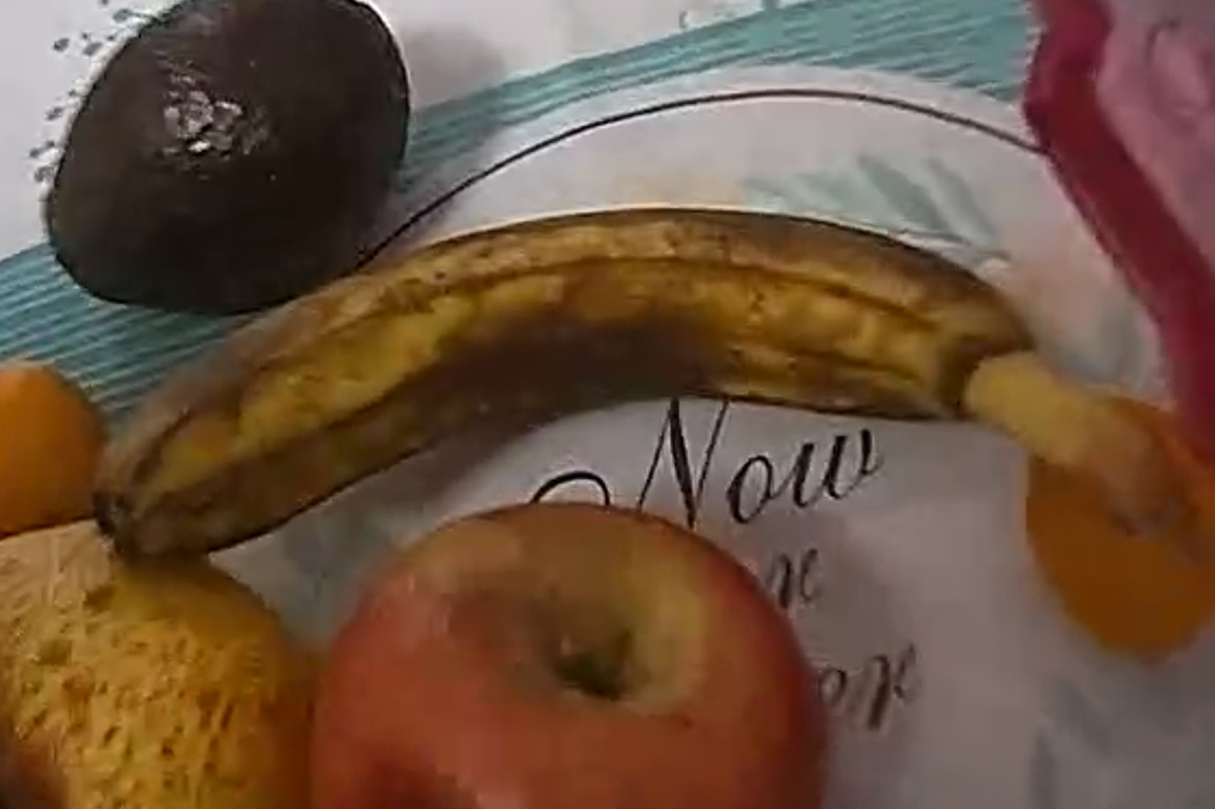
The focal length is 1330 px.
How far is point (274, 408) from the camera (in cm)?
17.7
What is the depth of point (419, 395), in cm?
19.0
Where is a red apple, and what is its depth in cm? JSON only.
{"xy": [565, 755], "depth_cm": 14.7}
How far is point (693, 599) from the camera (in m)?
0.158
